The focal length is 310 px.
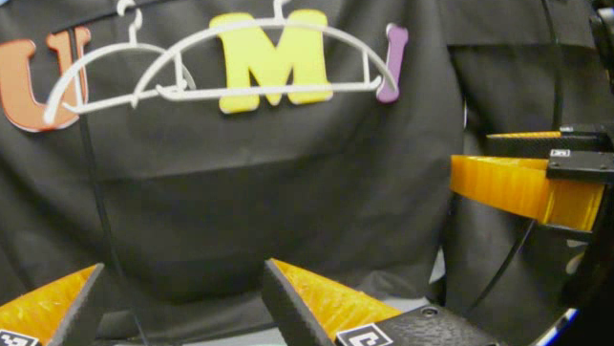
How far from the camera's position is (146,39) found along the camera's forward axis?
0.618m

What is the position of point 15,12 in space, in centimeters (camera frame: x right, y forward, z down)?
(-70.0, 40.1, -47.2)

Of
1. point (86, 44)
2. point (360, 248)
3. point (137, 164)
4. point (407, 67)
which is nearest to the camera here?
point (86, 44)

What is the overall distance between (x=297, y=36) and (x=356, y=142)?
0.418 metres

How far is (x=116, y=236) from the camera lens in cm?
75.8

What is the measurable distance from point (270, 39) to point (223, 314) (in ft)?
3.684

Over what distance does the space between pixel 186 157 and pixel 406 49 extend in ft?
2.719

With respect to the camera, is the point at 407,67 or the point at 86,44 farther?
the point at 407,67

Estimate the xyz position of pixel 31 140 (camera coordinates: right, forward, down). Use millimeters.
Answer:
(-701, 546, -78)

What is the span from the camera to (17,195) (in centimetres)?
56.9

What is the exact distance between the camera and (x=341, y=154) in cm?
98.6

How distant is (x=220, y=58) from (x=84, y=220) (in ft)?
2.164

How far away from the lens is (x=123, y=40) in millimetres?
593

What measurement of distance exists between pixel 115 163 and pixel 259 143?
0.409 metres

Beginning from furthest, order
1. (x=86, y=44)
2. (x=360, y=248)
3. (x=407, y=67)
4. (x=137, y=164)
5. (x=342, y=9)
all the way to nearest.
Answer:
(x=360, y=248), (x=407, y=67), (x=342, y=9), (x=137, y=164), (x=86, y=44)

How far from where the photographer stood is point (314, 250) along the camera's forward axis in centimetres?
110.4

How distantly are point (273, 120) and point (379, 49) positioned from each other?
1.447 feet

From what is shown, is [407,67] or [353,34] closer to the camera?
[353,34]

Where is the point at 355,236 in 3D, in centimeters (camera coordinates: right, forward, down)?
(20.1, 115.4, 27.2)

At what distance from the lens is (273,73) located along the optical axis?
799mm

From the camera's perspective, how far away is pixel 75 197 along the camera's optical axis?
0.661 metres

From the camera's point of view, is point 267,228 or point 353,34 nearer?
point 353,34

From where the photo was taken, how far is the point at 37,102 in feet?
1.722
